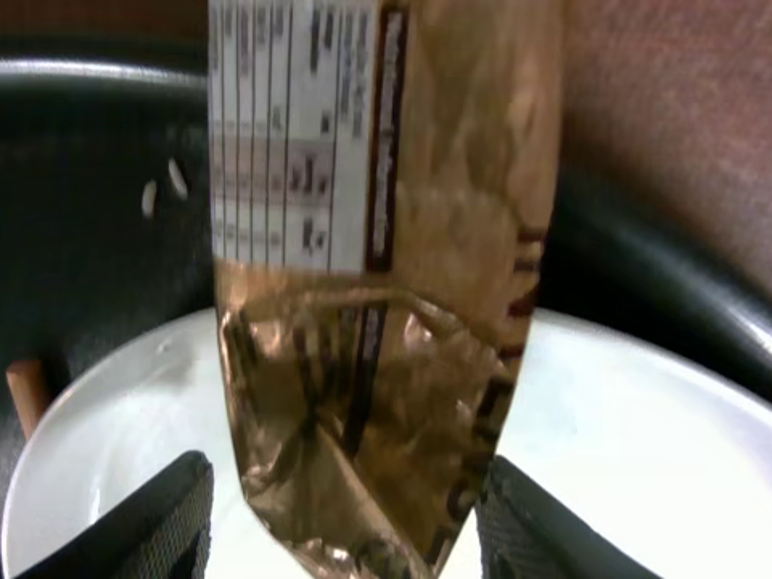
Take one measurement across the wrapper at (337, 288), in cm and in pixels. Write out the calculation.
True size ≈ 4.0 cm
Edge pixels: (217, 288), (534, 288)
Size in pixels = 534 − 217 = 317 px
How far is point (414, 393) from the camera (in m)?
0.066
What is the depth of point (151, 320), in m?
0.112
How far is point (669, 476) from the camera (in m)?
0.097
